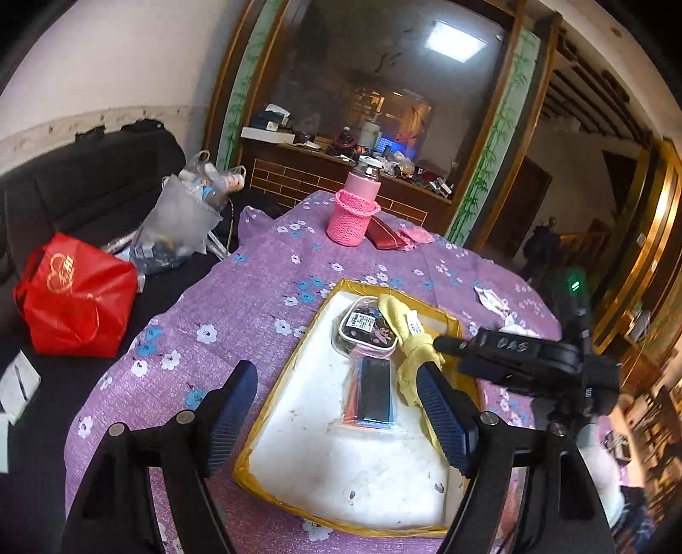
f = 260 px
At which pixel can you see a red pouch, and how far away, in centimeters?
<385, 239>, 58.2 centimeters
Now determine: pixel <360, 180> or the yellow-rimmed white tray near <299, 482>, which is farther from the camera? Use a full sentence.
Looking at pixel <360, 180> and the yellow-rimmed white tray near <299, 482>, the one further back is pixel <360, 180>.
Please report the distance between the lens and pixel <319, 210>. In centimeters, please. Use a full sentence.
Seen from the camera, pixel <319, 210> lies at a depth of 63.7 centimeters.
